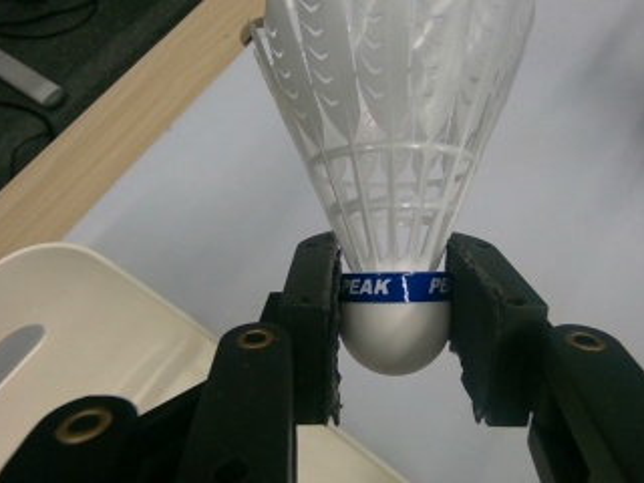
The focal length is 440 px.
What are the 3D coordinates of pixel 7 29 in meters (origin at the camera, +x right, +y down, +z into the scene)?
(-0.975, -0.661, 1.426)

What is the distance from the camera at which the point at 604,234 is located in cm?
33.6

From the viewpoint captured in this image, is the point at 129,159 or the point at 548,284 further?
the point at 129,159

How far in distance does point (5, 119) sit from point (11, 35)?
322mm

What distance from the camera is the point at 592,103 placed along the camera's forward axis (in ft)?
1.249

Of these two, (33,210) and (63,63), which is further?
(63,63)

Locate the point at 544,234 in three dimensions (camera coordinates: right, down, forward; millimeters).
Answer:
(180, -6, 341)

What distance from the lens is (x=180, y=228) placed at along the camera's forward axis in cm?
36.6

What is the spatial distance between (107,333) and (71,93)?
129.5 centimetres

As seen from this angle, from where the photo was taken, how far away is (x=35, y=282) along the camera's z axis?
213 millimetres

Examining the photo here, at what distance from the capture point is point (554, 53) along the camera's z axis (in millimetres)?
404

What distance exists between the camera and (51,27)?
1.422 metres

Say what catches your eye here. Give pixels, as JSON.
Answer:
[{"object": "white plastic shuttlecock", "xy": [395, 151]}]

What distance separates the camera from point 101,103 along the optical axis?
1.467 ft

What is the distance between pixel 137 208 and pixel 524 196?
32.3 centimetres

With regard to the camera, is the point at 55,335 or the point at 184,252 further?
the point at 184,252

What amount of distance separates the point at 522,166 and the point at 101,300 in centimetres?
33.1

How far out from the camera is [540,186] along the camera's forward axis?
1.170 feet
